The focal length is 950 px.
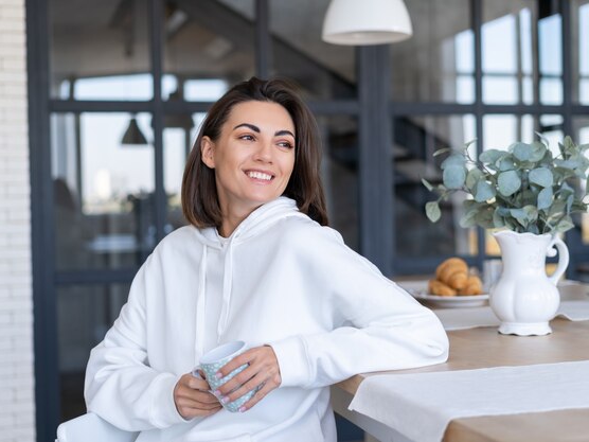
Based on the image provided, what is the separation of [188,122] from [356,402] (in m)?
3.74

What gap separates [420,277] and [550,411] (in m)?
3.76

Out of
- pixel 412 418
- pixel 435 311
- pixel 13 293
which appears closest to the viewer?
pixel 412 418

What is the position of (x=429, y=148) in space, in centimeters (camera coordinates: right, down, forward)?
(107, -57, 754)

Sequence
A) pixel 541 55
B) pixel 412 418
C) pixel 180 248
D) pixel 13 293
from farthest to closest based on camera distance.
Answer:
1. pixel 541 55
2. pixel 13 293
3. pixel 180 248
4. pixel 412 418

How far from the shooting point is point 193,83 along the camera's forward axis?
270 inches

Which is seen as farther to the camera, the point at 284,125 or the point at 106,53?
the point at 106,53

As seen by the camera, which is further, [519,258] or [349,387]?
[519,258]

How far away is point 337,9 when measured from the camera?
10.6 ft

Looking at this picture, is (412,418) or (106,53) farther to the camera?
(106,53)

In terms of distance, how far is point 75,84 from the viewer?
17.8 feet

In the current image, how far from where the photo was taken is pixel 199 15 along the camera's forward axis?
20.2 feet

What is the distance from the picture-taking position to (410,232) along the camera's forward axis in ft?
25.8

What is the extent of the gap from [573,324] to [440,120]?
550 centimetres

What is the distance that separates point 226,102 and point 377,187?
309 centimetres

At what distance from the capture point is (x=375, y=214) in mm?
5125

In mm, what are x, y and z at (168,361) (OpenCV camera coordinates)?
(-271, 304, 2049)

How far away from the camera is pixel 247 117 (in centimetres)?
206

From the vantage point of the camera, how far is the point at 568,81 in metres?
5.38

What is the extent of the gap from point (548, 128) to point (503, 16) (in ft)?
2.45

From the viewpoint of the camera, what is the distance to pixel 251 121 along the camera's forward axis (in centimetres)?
206

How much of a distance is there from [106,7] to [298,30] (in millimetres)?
1809

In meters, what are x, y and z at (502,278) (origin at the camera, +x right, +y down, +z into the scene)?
(0.51, 0.14, 2.34)
